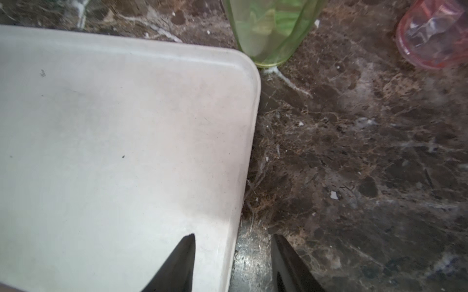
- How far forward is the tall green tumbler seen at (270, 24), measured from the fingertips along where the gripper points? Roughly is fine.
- 7cm forward.
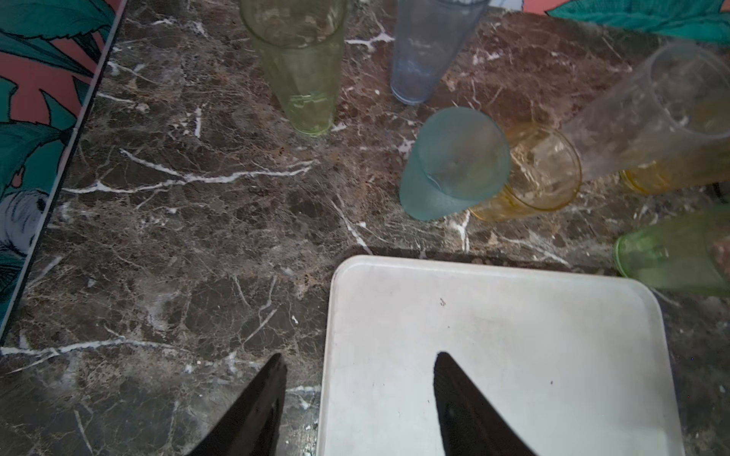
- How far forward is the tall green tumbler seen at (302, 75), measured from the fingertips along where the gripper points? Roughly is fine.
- 19cm forward.
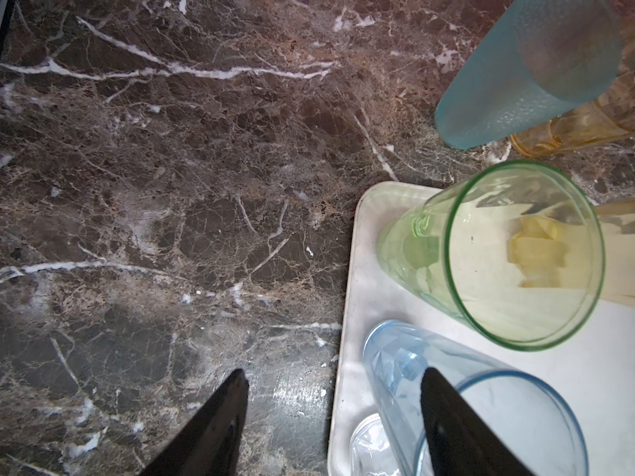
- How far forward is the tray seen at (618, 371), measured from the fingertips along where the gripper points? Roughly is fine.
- 13cm forward.
